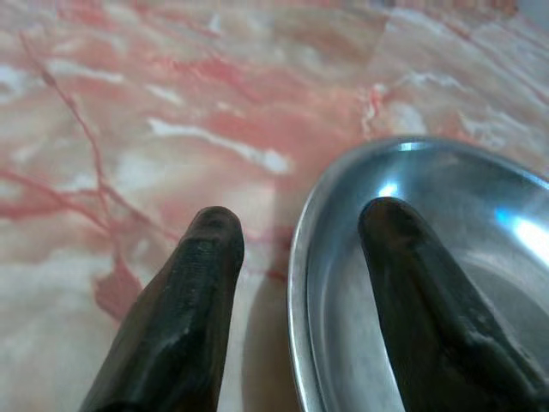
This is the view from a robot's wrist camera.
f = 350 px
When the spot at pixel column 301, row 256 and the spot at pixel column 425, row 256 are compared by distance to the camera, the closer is the spot at pixel column 425, row 256.
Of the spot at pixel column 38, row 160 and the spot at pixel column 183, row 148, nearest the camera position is the spot at pixel column 38, row 160.
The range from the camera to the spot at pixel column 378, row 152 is 15.7 cm.
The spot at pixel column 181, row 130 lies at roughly 17.8 cm from the camera.
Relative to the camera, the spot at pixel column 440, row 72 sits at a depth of 32.7 cm.
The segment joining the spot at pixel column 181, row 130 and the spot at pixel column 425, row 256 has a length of 14.3 cm.
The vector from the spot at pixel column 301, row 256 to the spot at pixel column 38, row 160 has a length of 11.8 cm.
